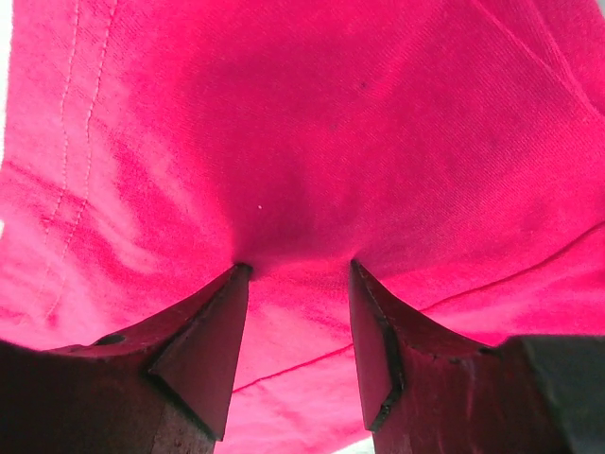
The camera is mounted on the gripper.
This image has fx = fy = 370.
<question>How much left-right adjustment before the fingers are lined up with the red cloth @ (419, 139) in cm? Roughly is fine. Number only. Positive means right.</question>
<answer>4</answer>
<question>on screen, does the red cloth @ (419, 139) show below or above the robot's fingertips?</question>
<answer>above</answer>
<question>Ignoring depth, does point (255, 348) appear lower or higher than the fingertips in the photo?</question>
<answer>lower</answer>
